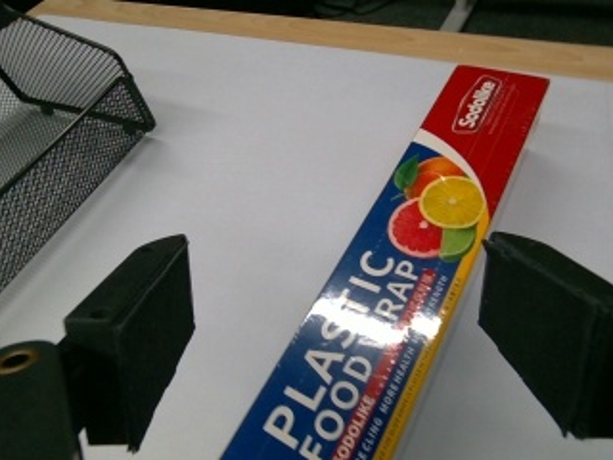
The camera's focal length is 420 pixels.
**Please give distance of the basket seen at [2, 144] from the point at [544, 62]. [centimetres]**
47.9

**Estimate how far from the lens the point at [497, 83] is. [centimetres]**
23.4

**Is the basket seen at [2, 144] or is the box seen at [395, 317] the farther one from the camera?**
basket

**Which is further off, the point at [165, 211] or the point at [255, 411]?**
point at [165, 211]

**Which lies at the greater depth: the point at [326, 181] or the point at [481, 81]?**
point at [326, 181]

